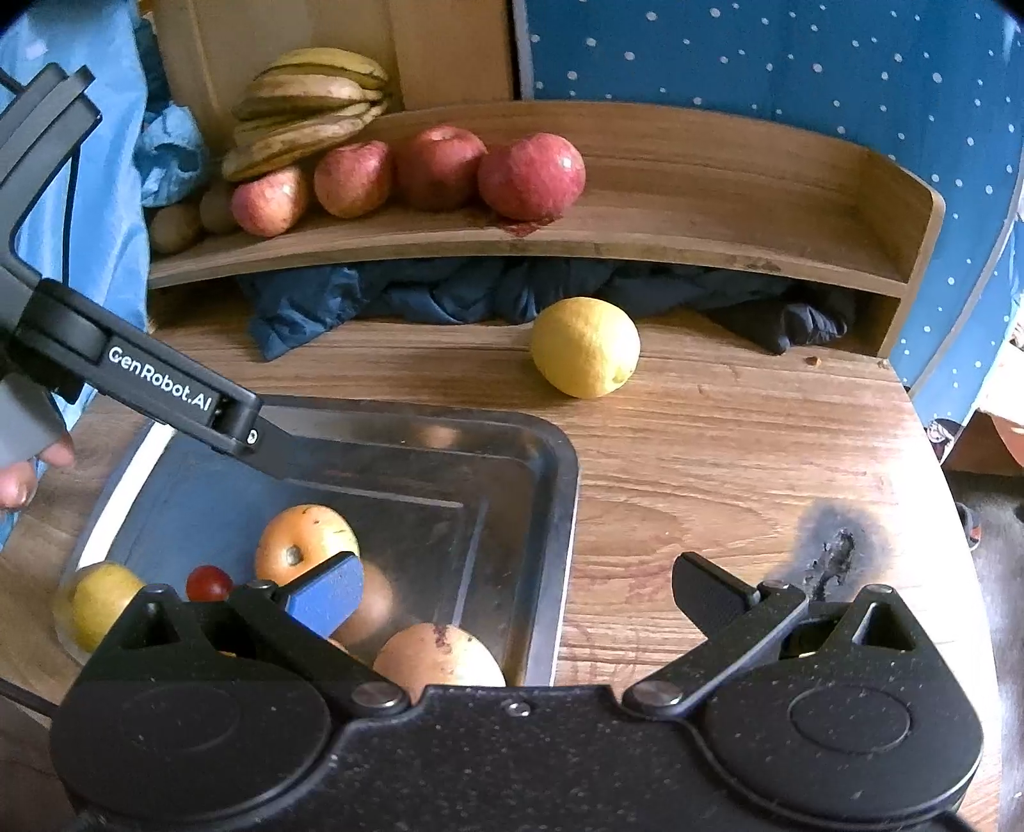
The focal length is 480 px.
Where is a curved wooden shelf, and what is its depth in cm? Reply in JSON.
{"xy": [704, 212], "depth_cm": 29.2}
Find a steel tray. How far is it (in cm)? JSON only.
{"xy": [564, 512], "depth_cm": 21.1}
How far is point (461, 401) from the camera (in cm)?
28.1
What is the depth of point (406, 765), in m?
0.043
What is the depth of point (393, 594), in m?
0.204
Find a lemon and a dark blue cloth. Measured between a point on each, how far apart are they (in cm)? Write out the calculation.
Lemon: at (586, 349), depth ≈ 23.8 cm
Dark blue cloth: at (448, 292), depth ≈ 31.9 cm
Offset in the image plane ≈ 10.0 cm
Depth offset = 31.9 − 23.8 = 8.1 cm
Straight-line distance = √(offset in the image plane² + depth offset²) = √(10.0² + 8.1²) = 12.9 cm
